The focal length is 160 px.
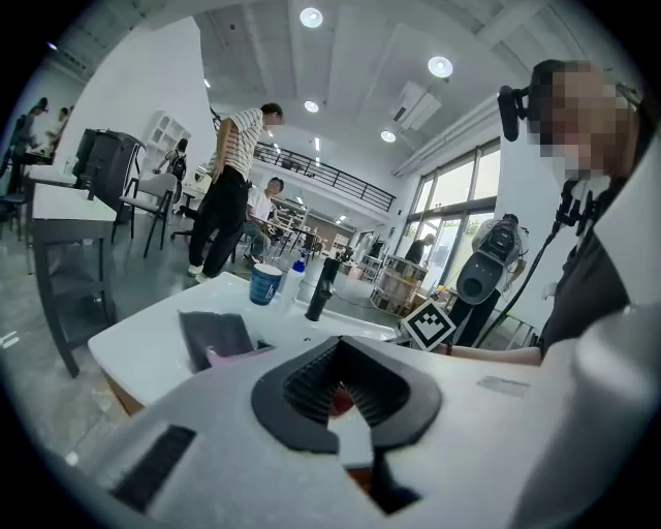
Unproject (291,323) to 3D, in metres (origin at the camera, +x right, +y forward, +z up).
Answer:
(-0.112, 0.365, -0.160)

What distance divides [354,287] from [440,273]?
2.045m

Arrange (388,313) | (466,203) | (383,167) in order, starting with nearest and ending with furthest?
(388,313), (466,203), (383,167)

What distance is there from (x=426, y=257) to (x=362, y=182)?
4094mm

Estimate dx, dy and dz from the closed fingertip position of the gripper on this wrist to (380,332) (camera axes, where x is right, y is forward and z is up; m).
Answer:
(0.136, 0.364, -0.183)

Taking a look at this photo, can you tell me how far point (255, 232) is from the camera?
173.8 cm

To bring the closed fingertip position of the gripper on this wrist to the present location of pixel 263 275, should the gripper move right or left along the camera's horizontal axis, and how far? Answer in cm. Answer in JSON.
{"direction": "left", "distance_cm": 18.0}

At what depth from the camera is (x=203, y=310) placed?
9.57 inches

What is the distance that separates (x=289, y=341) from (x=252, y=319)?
0.105 meters

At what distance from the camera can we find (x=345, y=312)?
1.819 meters

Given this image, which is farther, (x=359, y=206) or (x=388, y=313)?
(x=359, y=206)

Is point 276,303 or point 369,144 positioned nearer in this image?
point 276,303

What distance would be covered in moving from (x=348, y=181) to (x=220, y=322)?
22.013 feet

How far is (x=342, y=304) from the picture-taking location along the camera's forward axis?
205.6cm

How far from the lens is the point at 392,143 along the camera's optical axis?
5.036 m

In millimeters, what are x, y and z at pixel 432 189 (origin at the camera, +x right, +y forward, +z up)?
(3091, 4328, 2284)

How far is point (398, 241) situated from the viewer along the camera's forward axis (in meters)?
5.412

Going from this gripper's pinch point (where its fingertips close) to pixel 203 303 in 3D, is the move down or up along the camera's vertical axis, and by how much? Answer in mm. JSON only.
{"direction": "down", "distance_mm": 37}

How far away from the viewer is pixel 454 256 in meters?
2.912

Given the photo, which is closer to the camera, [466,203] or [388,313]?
[388,313]

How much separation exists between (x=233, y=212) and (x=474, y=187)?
178.36 inches

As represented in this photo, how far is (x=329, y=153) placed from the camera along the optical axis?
576.8cm

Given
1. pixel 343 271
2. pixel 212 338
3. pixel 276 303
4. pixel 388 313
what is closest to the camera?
pixel 212 338

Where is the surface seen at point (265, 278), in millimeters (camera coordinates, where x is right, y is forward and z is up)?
(-168, 351, -44)

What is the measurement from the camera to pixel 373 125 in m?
4.637

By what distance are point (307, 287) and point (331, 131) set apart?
6.454 meters

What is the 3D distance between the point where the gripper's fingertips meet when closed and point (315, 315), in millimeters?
317
